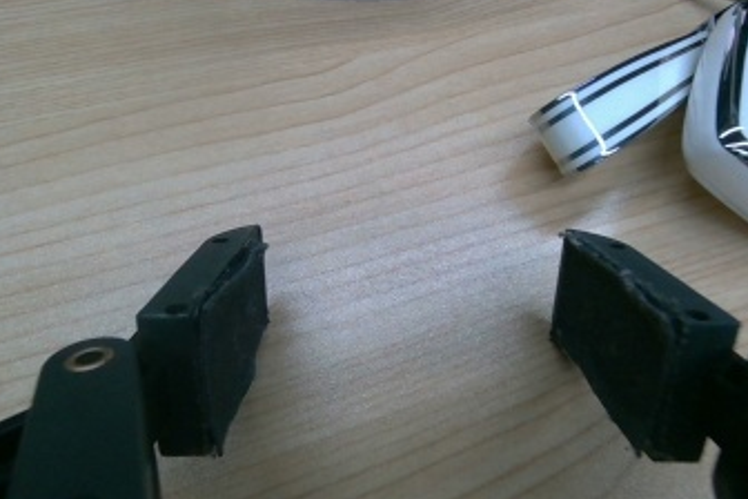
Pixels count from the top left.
The real-world width of the white striped strap is close to 1.7 cm.
